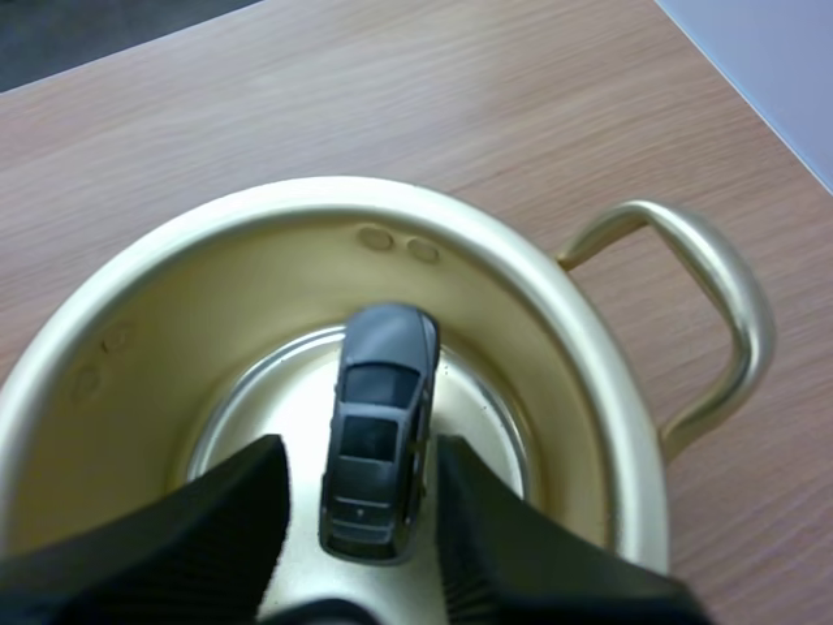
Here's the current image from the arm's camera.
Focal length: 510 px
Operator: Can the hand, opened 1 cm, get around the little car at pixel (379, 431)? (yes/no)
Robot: No.
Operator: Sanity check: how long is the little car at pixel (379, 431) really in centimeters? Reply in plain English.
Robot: Best guess, 6.0 cm.
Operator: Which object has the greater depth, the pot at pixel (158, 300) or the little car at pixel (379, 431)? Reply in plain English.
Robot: The pot is the farther one.
